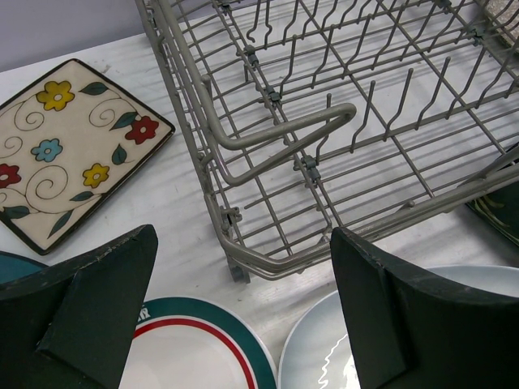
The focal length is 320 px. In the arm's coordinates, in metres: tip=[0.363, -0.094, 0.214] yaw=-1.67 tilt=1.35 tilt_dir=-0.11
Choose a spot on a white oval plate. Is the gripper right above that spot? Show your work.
White oval plate: pixel (316, 356)
Going straight down, the gripper lands at: (247, 301)
Offset right in the picture ≈ 0.065 m
Offset up in the picture ≈ -0.053 m
Picture right, in the arm's axes = (cos(yaw), sin(yaw)) = (cos(-1.67), sin(-1.67)) = (-0.099, -0.995)
Picture up, in the arm's axes = (-sin(yaw), cos(yaw)) = (0.995, -0.099)
Move = offset right × picture right + offset up × picture up = 0.065 × (-0.099, -0.995) + (-0.053) × (0.995, -0.099) = (-0.059, -0.059) m
New position = tip + move = (0.363, -0.094) + (-0.059, -0.059) = (0.304, -0.153) m
Length of the move = √((-0.059)² + (-0.059)²) = 0.083 m
Lined up (within 0.02 m)? 0.083 ≥ 0.02, so no
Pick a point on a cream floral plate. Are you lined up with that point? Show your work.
Cream floral plate: pixel (76, 134)
Going straight down, the gripper lands at: (247, 301)
Offset right in the picture ≈ -0.221 m
Offset up in the picture ≈ 0.202 m
Picture right, in the arm's axes = (cos(yaw), sin(yaw)) = (cos(-1.67), sin(-1.67)) = (-0.099, -0.995)
Picture up, in the arm's axes = (-sin(yaw), cos(yaw)) = (0.995, -0.099)
Move = offset right × picture right + offset up × picture up = -0.221 × (-0.099, -0.995) + 0.202 × (0.995, -0.099) = (0.223, 0.200) m
New position = tip + move = (0.363, -0.094) + (0.223, 0.200) = (0.586, 0.106) m
Length of the move = √(0.223² + 0.200²) = 0.300 m
Lined up (within 0.02 m)? 0.300 ≥ 0.02, so no
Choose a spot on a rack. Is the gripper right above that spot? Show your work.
Rack: pixel (268, 79)
Going straight down, the gripper lands at: (247, 301)
Offset right in the picture ≈ 0.025 m
Offset up in the picture ≈ 0.291 m
Picture right, in the arm's axes = (cos(yaw), sin(yaw)) = (cos(-1.67), sin(-1.67)) = (-0.099, -0.995)
Picture up, in the arm's axes = (-sin(yaw), cos(yaw)) = (0.995, -0.099)
Move = offset right × picture right + offset up × picture up = 0.025 × (-0.099, -0.995) + 0.291 × (0.995, -0.099) = (0.287, -0.054) m
New position = tip + move = (0.363, -0.094) + (0.287, -0.054) = (0.650, -0.148) m
Length of the move = √(0.287² + (-0.054)²) = 0.292 m
Lined up (within 0.02 m)? 0.292 ≥ 0.02, so no
